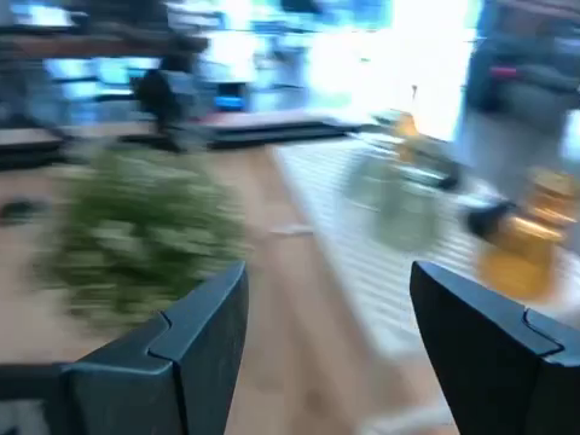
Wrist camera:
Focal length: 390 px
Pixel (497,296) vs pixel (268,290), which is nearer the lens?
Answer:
pixel (497,296)
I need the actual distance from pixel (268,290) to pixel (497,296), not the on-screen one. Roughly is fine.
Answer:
about 0.4m
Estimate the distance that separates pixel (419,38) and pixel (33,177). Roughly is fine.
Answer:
about 4.3m
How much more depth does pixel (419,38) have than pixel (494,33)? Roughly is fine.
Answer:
about 0.6m
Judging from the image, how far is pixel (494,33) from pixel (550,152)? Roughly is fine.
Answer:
about 1.4m
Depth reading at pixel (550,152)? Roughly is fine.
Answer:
about 2.8m
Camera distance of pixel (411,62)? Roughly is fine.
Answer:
about 4.3m
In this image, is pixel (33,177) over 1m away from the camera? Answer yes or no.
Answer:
no
